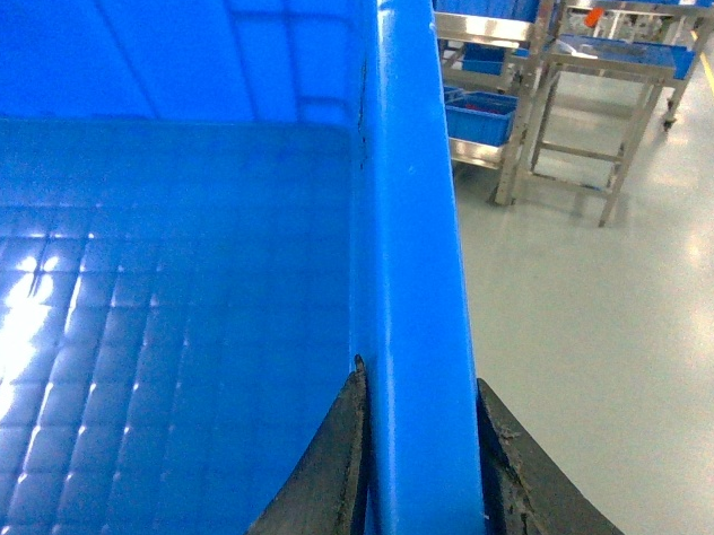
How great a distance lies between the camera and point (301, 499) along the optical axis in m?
0.064

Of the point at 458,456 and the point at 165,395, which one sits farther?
the point at 165,395

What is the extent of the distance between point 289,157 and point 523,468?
0.230 m

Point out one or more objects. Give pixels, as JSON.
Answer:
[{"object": "blue bins", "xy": [482, 110]}]

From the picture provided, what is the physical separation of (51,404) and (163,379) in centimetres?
5.3

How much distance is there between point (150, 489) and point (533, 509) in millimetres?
195

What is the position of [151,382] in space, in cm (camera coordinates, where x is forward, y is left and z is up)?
(22.3, 10.0, -5.6)

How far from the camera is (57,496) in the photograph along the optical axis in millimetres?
203

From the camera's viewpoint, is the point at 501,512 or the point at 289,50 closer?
the point at 501,512

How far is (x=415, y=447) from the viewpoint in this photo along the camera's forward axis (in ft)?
0.228

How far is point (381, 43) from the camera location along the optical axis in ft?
0.371

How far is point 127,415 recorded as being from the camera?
21.7 cm

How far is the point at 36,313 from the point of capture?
242 mm

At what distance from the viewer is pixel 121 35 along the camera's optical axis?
251mm

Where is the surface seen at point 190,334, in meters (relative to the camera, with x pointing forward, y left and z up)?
(0.232, 0.085, -0.034)

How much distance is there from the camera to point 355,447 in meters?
0.071

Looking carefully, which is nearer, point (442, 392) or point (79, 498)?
point (442, 392)

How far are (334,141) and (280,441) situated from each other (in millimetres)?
180
